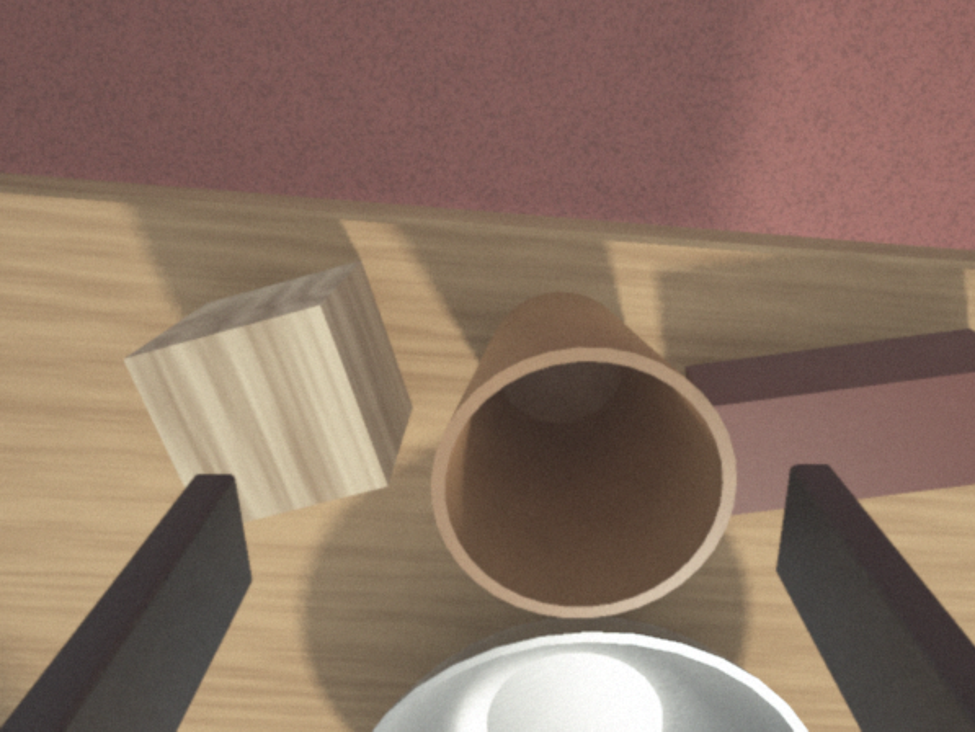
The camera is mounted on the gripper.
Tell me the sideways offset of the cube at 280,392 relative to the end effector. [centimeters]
6.0 cm left
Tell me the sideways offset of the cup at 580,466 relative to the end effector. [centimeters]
2.0 cm right
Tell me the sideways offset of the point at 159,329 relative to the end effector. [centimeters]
11.4 cm left
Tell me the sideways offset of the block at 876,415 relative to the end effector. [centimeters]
10.6 cm right
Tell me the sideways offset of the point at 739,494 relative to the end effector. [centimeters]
6.8 cm right
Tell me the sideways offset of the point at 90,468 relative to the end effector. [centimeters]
14.6 cm left
